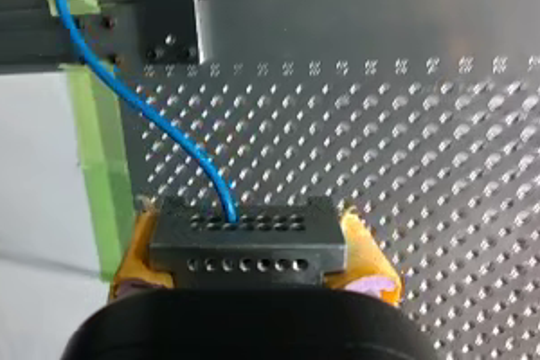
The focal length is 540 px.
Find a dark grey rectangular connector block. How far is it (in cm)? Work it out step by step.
Pixel: (276, 249)
Edges: (152, 243), (344, 243)
Apparent size = 344 - 152 = 192 px
Actual size ≈ 3.9 cm
Depth = focal length × actual size / apparent size = 540 × 3.9 / 192 = 11.0 cm
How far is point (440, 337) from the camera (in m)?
0.417
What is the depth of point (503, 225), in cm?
37.4
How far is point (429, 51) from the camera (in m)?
0.358
